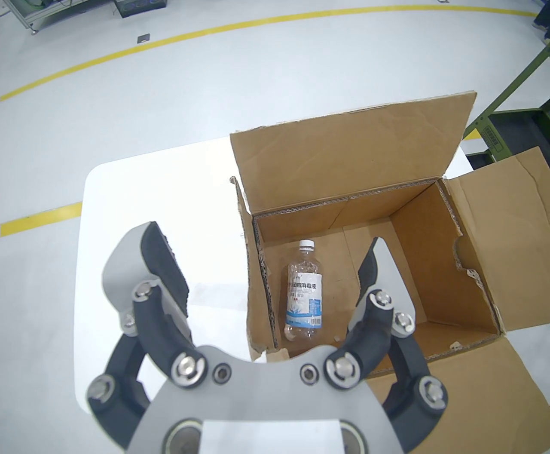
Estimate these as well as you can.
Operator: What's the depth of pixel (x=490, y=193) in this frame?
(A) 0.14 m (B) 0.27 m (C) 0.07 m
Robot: B
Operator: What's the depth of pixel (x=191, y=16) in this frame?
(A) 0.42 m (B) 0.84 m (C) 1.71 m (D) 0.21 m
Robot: C
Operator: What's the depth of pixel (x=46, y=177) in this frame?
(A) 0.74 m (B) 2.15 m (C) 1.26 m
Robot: C
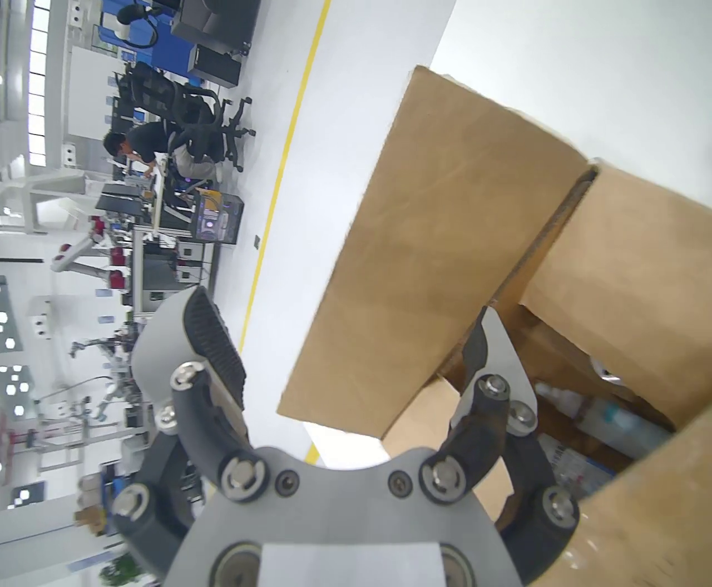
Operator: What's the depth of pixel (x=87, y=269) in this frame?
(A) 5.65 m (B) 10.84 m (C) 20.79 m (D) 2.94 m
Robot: D
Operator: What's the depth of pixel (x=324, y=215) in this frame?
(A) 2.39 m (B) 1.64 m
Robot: B
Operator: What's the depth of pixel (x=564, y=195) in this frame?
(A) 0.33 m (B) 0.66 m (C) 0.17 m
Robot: C
